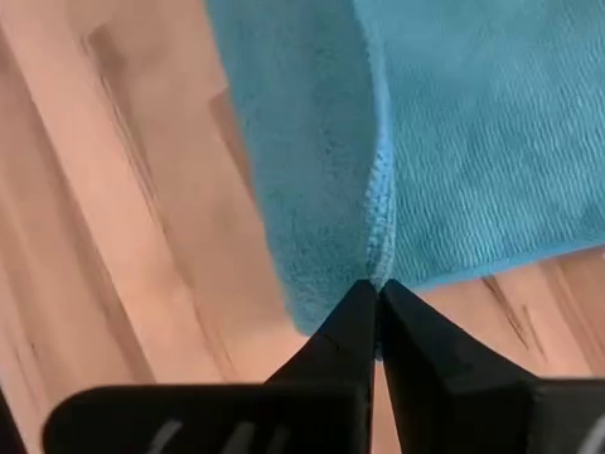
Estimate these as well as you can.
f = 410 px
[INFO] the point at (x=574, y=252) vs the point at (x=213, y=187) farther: the point at (x=213, y=187)
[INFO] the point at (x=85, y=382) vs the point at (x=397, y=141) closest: the point at (x=397, y=141)
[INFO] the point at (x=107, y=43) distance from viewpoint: 213 mm
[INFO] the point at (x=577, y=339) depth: 152 mm
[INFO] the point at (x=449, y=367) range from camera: 60 mm
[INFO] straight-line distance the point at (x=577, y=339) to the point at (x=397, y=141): 107 mm
